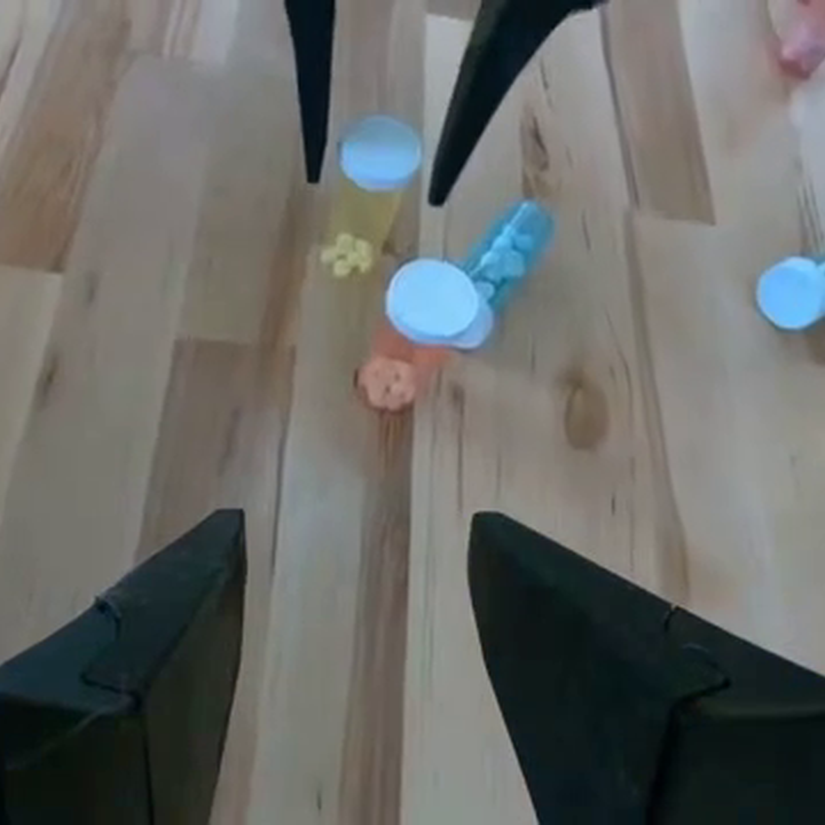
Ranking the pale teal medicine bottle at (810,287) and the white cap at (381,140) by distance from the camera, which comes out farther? the pale teal medicine bottle
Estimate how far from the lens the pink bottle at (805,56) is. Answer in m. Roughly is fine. 0.36 metres
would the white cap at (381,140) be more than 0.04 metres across no
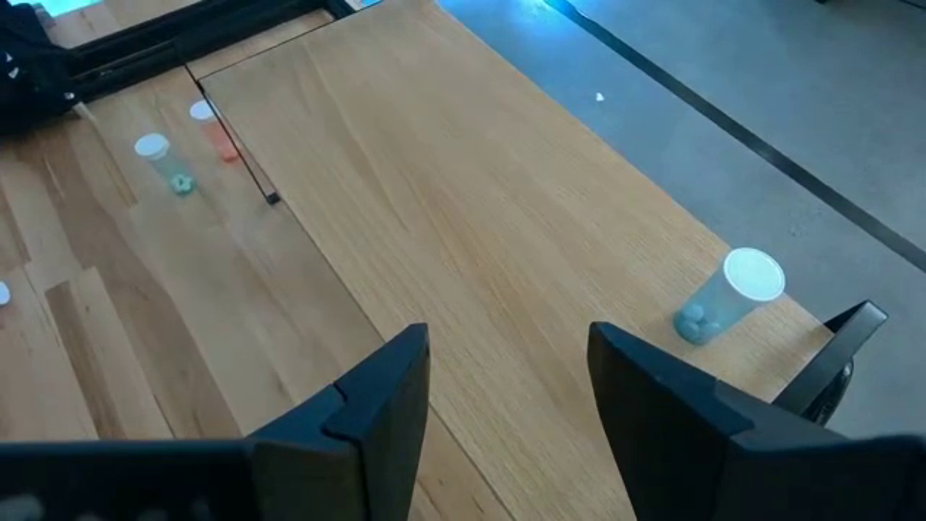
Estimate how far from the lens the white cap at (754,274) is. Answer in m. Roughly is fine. 0.20 metres
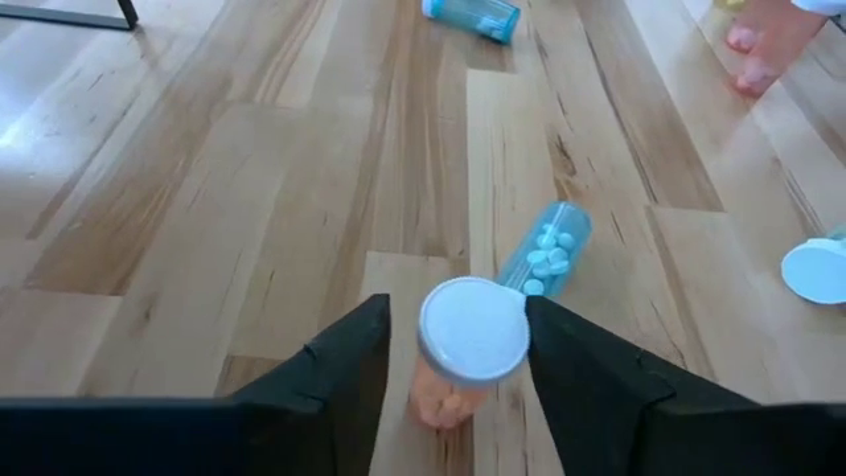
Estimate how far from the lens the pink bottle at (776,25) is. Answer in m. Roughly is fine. 0.25 metres
